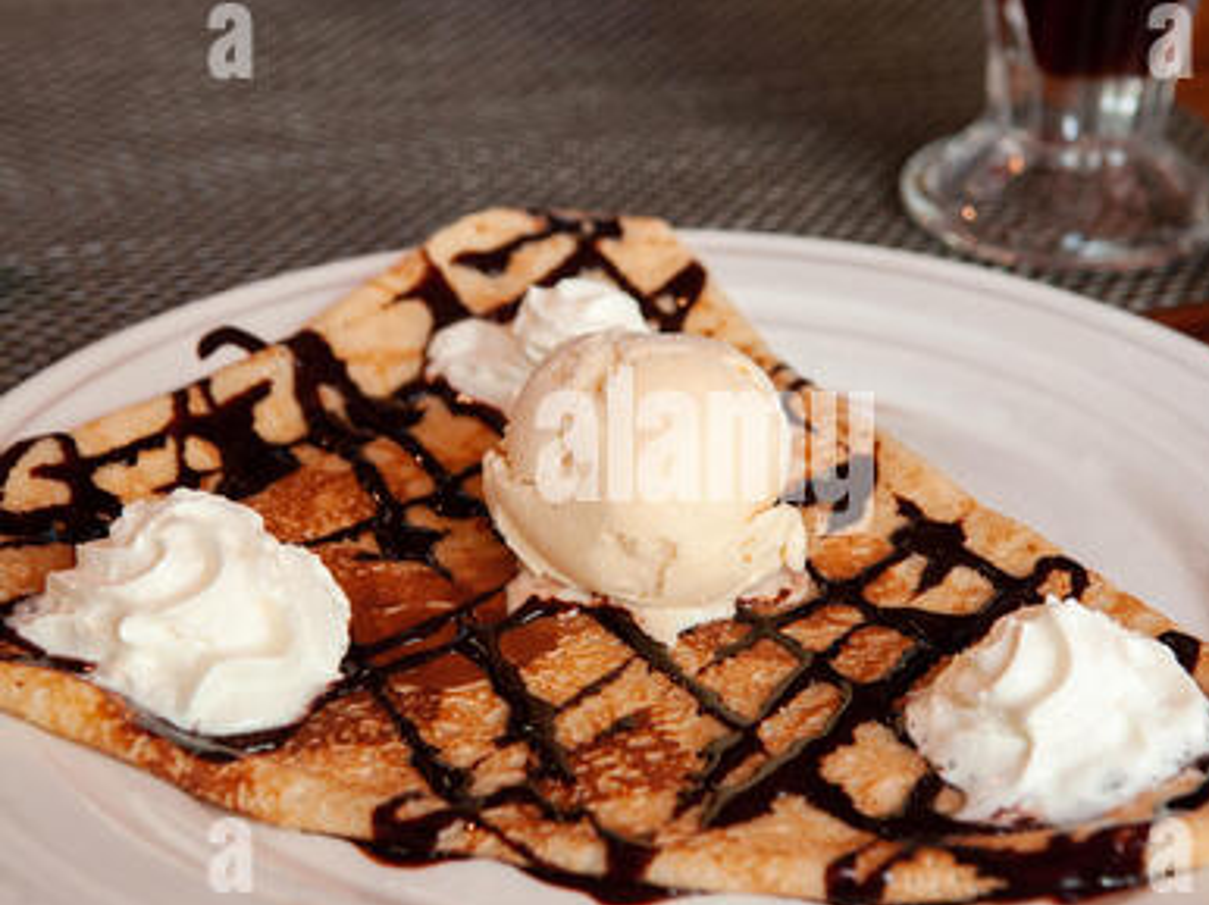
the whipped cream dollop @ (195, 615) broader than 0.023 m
yes
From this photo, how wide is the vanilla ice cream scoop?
0.055 m
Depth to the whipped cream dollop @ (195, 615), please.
0.362 m
